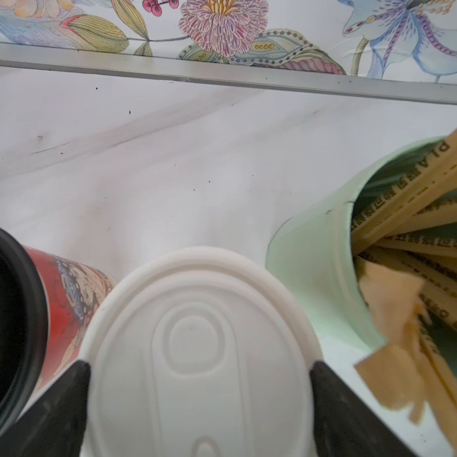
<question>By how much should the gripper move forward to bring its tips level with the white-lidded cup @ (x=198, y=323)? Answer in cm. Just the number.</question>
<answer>0.6</answer>
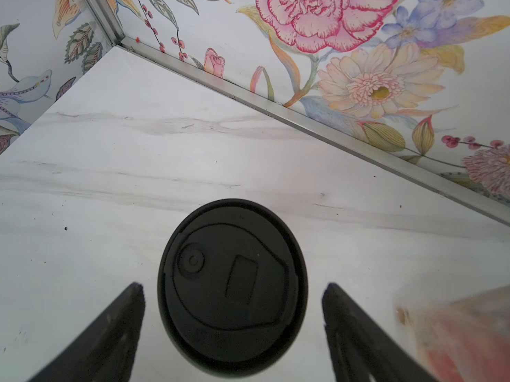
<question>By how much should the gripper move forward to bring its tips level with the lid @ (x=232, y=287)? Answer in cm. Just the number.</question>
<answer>2.1</answer>
